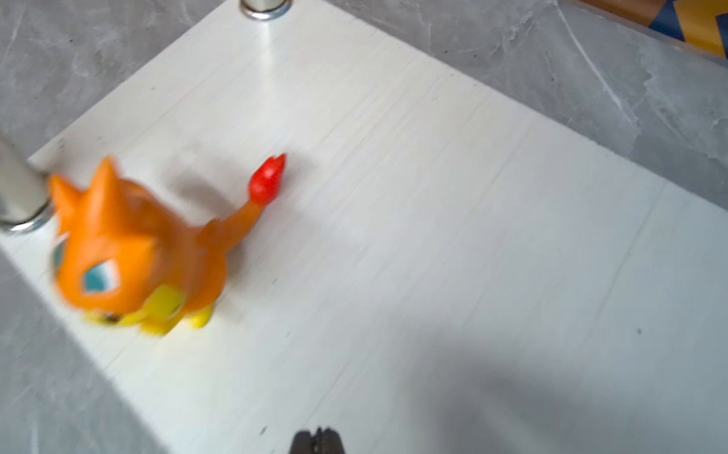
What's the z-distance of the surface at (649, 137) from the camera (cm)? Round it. approximately 29 centimetres
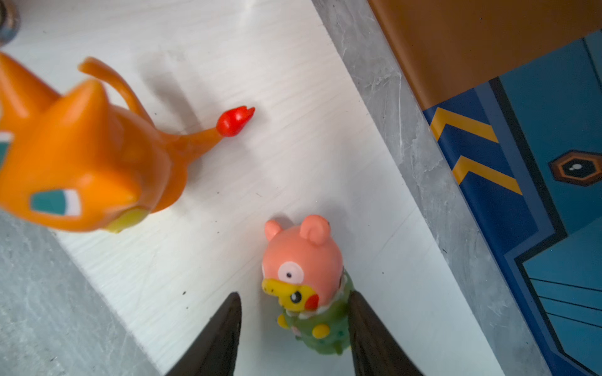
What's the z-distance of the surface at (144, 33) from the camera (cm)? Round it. approximately 11 centimetres
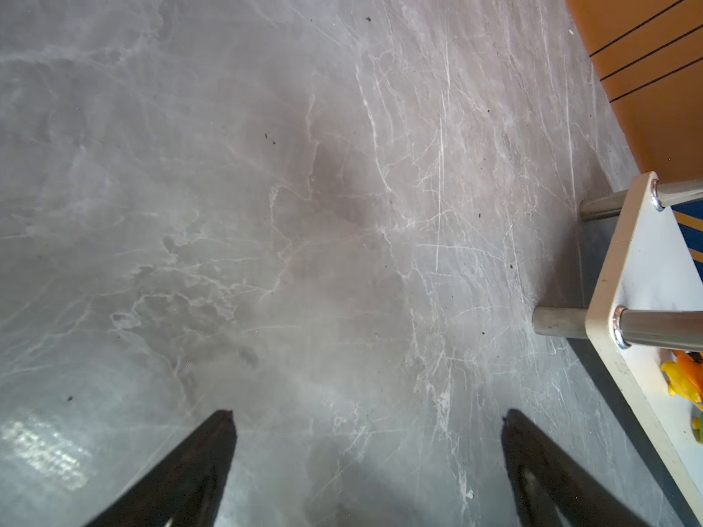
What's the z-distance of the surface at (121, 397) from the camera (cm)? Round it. approximately 14 centimetres
